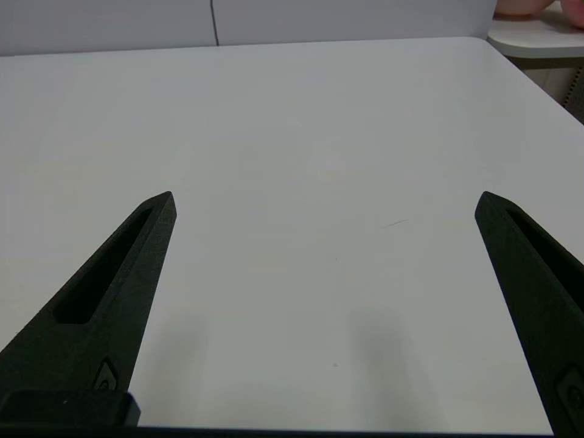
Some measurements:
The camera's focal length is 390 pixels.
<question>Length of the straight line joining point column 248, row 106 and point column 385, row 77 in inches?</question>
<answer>~7.1 in</answer>
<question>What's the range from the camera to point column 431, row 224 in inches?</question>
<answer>~11.4 in</answer>
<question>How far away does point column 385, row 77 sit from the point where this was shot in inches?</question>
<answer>~19.4 in</answer>
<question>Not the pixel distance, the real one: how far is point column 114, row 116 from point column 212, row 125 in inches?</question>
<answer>~4.5 in</answer>
